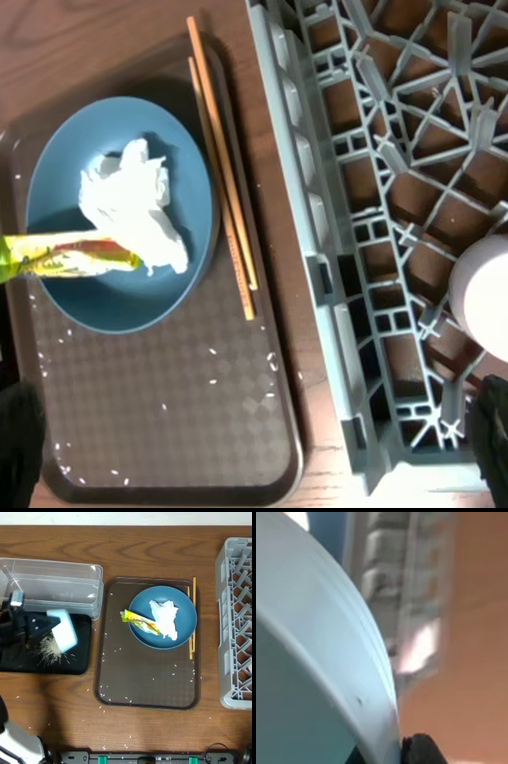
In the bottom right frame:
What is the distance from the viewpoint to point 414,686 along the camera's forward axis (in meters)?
1.141

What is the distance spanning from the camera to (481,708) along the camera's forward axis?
1.115m

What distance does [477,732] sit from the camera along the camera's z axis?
112.4 cm

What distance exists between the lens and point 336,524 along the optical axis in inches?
17.92

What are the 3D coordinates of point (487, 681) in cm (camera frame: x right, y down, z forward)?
(21.8, 8.8, 110.5)

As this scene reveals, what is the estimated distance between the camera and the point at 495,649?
3.587ft

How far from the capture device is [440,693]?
113.1cm

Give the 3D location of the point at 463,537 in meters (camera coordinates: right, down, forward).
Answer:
(0.169, -0.210, 1.083)

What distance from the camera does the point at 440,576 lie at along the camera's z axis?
1.077 metres

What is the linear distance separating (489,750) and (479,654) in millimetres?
199

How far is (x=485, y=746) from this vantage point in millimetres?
1124

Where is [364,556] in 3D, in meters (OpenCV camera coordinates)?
(-0.018, -0.085, 0.542)

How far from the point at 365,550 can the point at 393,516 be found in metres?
0.046

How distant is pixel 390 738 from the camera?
0.083 m
